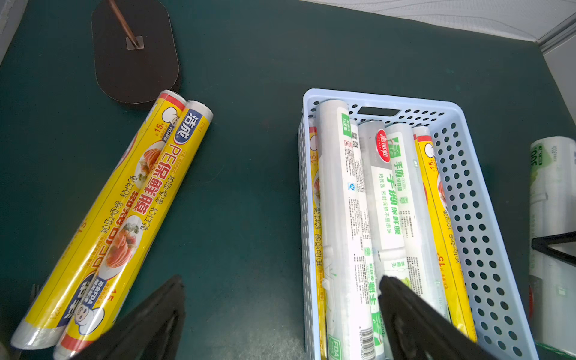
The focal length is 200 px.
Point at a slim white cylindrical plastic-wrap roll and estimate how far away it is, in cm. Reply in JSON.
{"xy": [349, 315], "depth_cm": 20.7}
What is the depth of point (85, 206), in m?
0.273
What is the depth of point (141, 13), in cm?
35.3
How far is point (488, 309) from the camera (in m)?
0.263
